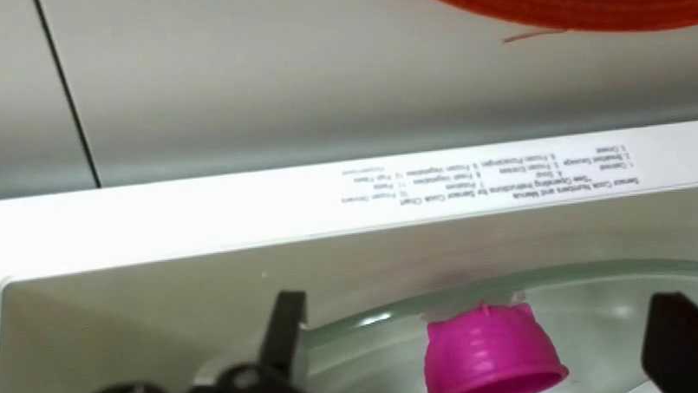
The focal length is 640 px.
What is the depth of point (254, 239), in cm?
22.7
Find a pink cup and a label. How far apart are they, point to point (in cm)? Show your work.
Pink cup: at (492, 359), depth ≈ 24.9 cm
Label: at (577, 170), depth ≈ 25.3 cm
Offset in the image plane ≈ 8.2 cm
Depth offset = 25.3 - 24.9 = 0.4 cm
Total distance = √(offset in the image plane² + depth offset²) = √(8.2² + 0.4²) = 8.2 cm
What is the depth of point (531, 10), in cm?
22.6
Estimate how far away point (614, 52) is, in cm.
26.3
